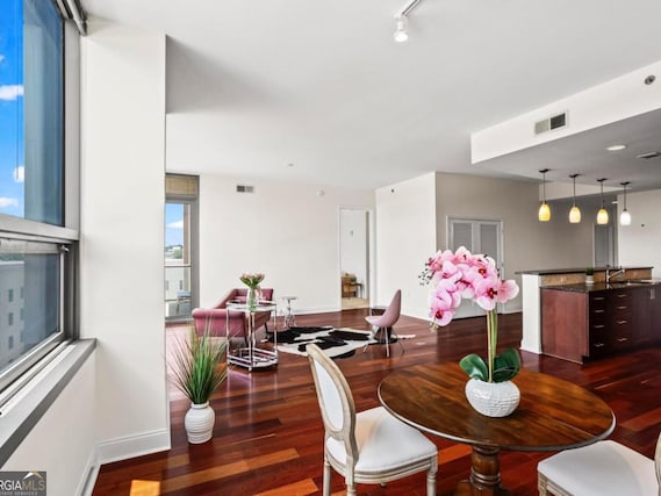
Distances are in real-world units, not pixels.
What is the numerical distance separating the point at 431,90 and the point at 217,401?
3459 mm

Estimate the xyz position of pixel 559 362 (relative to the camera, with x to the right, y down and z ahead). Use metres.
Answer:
(2.78, 1.39, 4.17)

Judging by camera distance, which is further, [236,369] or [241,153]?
[241,153]

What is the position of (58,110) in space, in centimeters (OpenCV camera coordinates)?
(-162, -82, 218)

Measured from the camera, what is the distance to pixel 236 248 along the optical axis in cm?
711

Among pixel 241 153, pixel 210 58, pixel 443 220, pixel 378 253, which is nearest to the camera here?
pixel 210 58

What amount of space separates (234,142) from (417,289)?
4406 millimetres

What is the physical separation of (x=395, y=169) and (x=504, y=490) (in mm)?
5445

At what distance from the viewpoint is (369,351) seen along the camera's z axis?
473 cm

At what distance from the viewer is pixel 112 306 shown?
2279 millimetres

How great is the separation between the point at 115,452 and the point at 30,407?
46.9 inches

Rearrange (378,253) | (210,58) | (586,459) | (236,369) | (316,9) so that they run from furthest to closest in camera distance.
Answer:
(378,253), (236,369), (210,58), (316,9), (586,459)

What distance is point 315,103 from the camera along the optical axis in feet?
12.0

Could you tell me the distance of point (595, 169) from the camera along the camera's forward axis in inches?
189

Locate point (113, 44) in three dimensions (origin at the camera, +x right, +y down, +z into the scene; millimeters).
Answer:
(-1396, -1311, 2332)

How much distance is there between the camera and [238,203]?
717cm

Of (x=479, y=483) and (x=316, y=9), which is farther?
(x=316, y=9)

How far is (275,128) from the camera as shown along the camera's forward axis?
4.38 metres

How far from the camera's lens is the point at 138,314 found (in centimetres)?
233

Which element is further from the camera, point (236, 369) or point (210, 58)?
point (236, 369)

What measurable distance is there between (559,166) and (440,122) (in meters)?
1.94

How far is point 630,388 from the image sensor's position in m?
3.30

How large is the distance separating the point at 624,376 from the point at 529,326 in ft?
4.06
